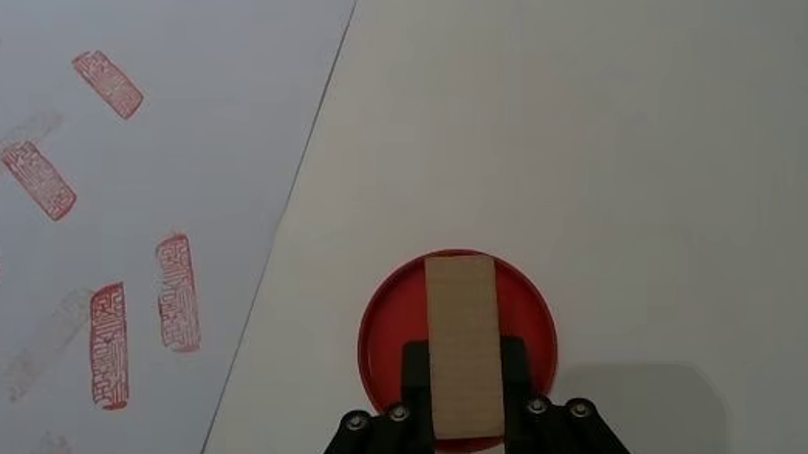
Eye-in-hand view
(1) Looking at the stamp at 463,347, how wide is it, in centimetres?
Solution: 1.8 centimetres wide.
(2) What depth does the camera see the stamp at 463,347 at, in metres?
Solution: Approximately 0.157 metres.
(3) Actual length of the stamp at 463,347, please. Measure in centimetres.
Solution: Looks like 4.5 centimetres.
